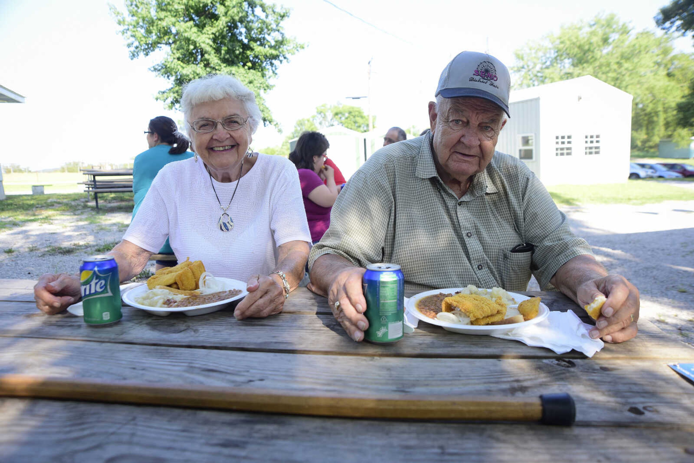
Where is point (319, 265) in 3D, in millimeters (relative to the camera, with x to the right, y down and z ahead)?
(-113, 139, 1825)

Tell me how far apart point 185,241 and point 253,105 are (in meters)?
0.78

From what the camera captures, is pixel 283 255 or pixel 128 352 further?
pixel 283 255

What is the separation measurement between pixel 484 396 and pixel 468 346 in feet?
1.04

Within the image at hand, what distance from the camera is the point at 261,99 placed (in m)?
17.5

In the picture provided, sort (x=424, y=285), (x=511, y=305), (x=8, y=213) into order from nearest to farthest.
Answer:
1. (x=511, y=305)
2. (x=424, y=285)
3. (x=8, y=213)

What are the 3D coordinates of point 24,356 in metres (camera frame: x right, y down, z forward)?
(-0.93, 0.36, 1.31)

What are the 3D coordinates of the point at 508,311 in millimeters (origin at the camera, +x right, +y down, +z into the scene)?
(539, 267, 1502)

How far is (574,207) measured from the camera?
1230 centimetres

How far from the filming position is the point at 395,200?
2.10 m

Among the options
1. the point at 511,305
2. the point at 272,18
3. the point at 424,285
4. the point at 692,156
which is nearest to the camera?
the point at 511,305

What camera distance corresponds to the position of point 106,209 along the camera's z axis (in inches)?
504

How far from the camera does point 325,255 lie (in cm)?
186

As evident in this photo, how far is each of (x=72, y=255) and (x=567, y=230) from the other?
726 centimetres

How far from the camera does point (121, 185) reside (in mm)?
12398

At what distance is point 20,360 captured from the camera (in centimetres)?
128

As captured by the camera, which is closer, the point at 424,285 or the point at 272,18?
the point at 424,285

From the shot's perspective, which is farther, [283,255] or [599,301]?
[283,255]

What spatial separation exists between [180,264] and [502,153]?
170cm

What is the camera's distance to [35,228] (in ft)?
31.0

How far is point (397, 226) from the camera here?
207 cm

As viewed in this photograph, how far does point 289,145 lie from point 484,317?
1700 centimetres

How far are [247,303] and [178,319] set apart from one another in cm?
26
